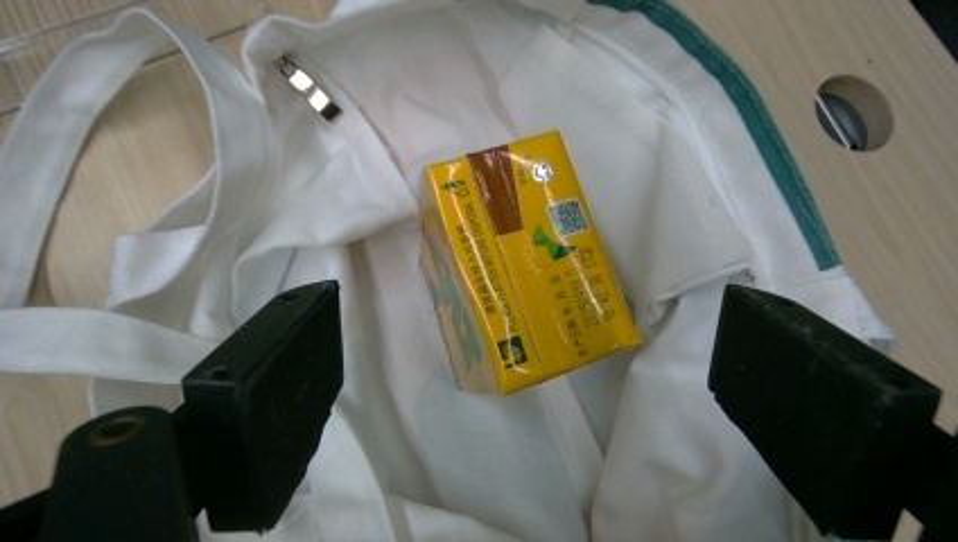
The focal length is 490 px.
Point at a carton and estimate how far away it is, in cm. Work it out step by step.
Location: (520, 260)
Edge pixels: (471, 154), (555, 376)
Apparent size = √((555 - 471)² + (376 - 154)²) = 237 px
Actual size ≈ 6.2 cm
Distance = focal length · actual size / apparent size = 490 · 6.2 / 237 = 12.8 cm
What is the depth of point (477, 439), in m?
0.222
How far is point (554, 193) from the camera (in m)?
0.133
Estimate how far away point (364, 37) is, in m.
0.218
